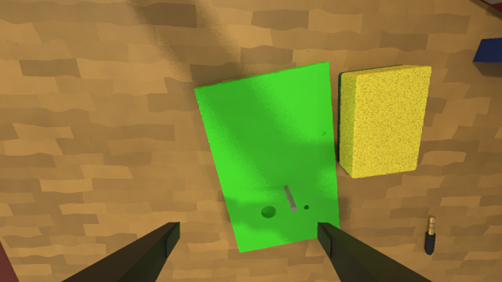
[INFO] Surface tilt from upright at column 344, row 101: 0°
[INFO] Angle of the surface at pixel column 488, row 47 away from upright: 0°
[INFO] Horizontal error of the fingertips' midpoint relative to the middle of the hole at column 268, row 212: 3 inches
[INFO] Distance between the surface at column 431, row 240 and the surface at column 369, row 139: 8 inches
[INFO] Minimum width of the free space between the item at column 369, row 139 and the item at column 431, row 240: 4 inches
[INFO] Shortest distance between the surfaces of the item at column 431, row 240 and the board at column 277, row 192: 5 inches
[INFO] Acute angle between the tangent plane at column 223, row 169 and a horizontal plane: 0°
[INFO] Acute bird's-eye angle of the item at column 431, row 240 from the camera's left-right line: 78°
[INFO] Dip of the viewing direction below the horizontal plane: 69°
